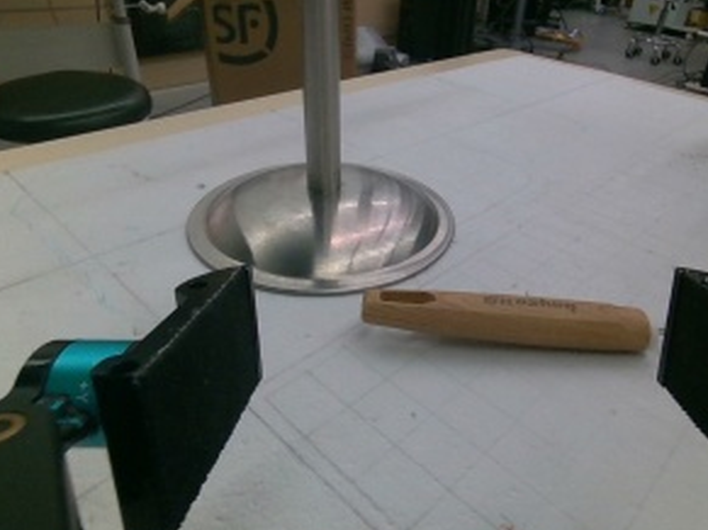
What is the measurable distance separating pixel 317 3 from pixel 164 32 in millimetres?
2552

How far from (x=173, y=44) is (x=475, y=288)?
8.661ft

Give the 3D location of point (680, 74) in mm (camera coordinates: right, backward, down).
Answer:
(2041, -3109, -1201)

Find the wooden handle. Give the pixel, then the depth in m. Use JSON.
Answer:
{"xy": [507, 319], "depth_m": 0.210}

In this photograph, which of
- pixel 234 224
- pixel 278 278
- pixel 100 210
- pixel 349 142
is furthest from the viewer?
pixel 349 142

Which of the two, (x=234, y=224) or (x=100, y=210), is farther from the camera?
(x=100, y=210)

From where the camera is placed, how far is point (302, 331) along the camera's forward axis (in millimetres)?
229

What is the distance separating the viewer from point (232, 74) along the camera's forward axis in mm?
1879

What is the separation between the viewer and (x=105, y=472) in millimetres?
174

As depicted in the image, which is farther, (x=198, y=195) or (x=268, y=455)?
(x=198, y=195)

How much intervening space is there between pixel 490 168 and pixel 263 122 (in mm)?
188

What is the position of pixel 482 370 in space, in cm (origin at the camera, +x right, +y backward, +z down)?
(5.2, -20.9, 4.3)

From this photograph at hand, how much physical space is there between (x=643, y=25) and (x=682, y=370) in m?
5.050

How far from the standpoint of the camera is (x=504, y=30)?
11.601 ft

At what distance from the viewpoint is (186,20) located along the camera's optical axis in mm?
2503

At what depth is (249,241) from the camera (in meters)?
0.277

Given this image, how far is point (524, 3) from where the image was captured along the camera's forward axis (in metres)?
3.344

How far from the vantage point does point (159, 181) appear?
1.143ft
